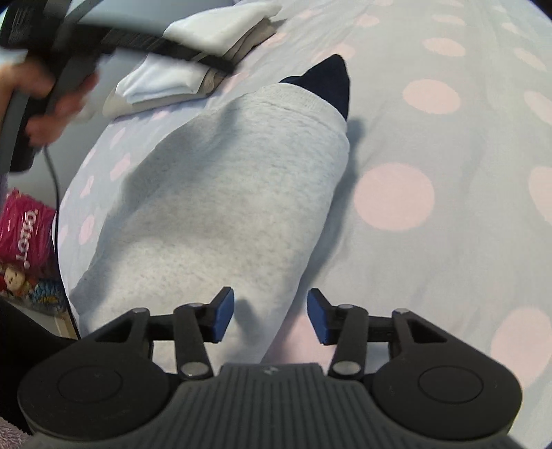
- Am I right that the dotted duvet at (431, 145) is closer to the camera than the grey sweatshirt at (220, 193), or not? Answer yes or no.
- no
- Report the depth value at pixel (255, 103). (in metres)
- around 0.18 m
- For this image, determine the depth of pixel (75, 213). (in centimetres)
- around 50 cm
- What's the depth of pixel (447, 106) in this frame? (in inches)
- around 8 in
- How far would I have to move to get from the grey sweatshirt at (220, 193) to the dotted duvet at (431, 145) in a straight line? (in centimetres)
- around 20 cm
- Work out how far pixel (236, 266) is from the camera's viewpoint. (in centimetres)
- around 17 cm
